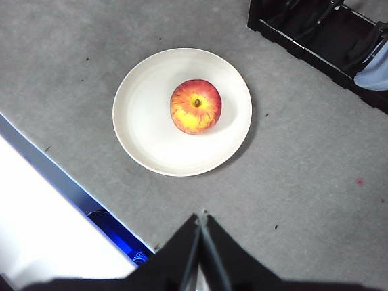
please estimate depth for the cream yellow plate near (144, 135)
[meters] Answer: 0.452m
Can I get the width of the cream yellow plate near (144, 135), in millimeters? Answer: 203mm
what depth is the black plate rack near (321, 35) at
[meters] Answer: 0.481m
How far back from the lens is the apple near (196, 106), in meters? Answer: 0.397m
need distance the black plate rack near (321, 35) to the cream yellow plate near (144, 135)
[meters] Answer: 0.317m
